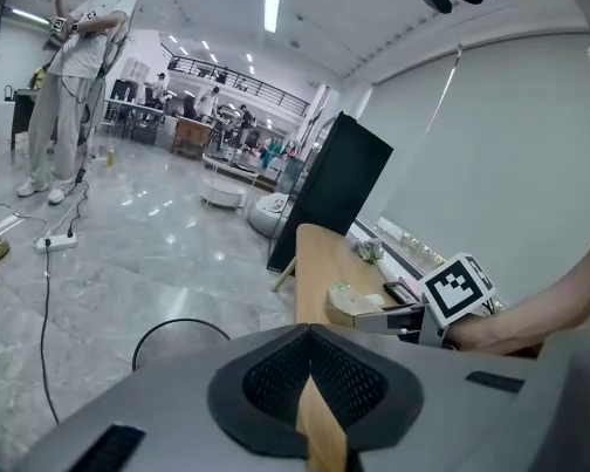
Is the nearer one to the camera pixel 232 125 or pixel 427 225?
pixel 427 225

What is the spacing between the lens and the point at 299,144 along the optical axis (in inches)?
170.34

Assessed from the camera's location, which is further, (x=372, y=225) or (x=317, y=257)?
(x=372, y=225)

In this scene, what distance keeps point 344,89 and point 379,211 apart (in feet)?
10.654

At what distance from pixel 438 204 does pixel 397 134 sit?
1007 mm

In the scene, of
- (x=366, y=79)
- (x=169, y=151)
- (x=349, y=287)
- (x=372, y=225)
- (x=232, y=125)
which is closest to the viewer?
(x=349, y=287)

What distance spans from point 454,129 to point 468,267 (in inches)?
58.16

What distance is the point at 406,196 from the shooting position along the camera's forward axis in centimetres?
122.5

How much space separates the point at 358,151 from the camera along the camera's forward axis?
90.0 centimetres

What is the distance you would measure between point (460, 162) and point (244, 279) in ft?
5.180

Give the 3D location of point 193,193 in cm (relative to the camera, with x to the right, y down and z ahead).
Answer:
(-112.2, -46.5, 181.1)

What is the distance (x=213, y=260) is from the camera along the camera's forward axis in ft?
3.412

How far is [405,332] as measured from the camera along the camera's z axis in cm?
20.3

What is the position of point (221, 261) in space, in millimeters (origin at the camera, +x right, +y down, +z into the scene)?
(-458, 160, 1066)

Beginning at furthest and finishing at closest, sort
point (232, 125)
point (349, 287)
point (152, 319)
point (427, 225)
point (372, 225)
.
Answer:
point (232, 125) → point (372, 225) → point (427, 225) → point (152, 319) → point (349, 287)

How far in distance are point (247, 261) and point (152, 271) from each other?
57.9cm

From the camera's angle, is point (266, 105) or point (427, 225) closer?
point (427, 225)

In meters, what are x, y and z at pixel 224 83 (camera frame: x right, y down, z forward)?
(-1.884, -3.906, 3.610)

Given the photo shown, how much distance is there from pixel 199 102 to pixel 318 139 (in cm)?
465.4

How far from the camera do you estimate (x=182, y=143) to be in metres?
3.131

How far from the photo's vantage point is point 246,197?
6.791 feet

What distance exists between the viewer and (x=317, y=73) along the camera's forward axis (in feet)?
9.377

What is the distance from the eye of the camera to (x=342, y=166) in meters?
0.933
